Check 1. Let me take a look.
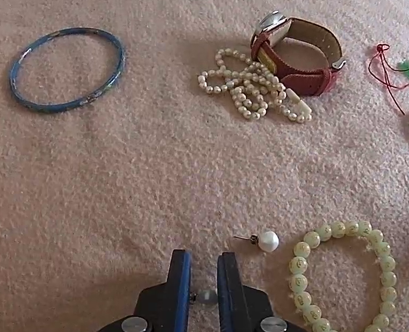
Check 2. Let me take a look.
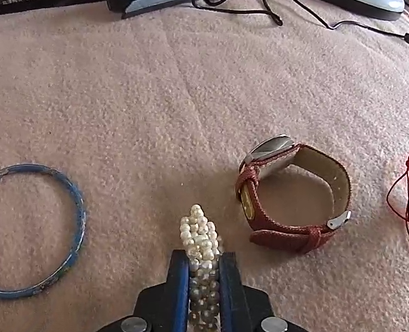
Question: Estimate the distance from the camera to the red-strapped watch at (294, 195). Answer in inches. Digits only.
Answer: 7

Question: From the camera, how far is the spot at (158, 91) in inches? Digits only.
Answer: 8

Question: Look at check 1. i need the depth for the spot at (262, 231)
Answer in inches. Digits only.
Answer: 6

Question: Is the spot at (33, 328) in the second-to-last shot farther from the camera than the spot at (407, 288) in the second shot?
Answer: no

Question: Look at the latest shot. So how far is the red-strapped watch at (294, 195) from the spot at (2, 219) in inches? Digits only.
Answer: 6

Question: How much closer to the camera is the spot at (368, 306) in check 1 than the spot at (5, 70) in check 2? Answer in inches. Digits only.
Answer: 3

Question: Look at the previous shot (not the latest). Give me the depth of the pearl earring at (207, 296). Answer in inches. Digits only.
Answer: 5

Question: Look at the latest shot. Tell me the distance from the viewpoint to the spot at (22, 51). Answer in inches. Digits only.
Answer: 8

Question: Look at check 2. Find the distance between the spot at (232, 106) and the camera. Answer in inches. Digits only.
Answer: 8

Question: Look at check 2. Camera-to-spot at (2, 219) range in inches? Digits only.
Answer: 5

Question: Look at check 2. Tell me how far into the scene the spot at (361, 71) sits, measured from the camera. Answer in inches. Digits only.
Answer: 11

